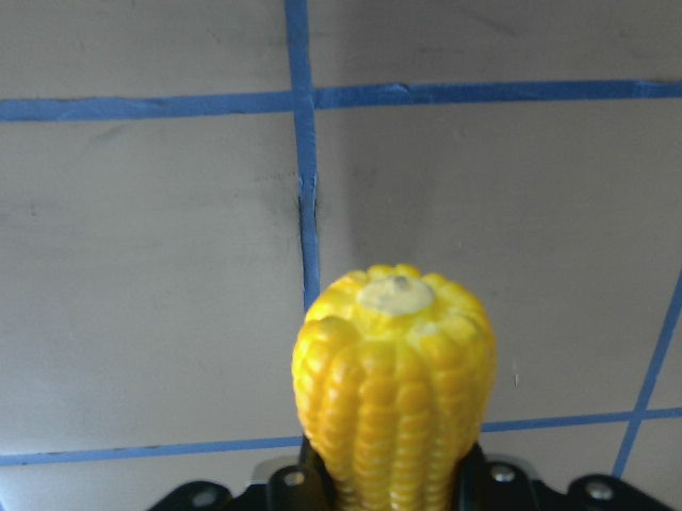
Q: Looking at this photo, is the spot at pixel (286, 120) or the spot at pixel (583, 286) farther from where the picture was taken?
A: The spot at pixel (583, 286)
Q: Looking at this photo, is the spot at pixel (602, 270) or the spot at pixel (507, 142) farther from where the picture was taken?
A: The spot at pixel (602, 270)
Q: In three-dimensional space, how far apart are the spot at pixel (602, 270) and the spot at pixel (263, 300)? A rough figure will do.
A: Approx. 8 inches
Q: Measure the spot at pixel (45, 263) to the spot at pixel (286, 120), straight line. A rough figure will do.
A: Approx. 6 inches
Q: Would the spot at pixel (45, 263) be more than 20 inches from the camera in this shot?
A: No
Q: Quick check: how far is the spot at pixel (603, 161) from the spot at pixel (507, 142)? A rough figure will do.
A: Approx. 2 inches
